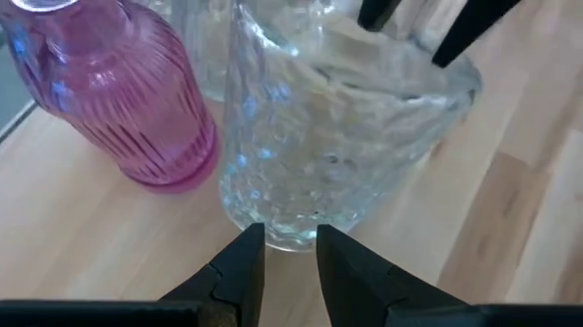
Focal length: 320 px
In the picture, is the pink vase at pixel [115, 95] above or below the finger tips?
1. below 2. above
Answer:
2
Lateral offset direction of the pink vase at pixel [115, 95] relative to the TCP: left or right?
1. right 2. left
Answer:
2
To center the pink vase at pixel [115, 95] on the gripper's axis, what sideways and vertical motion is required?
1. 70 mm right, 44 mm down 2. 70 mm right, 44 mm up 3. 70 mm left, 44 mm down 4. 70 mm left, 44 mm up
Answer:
4
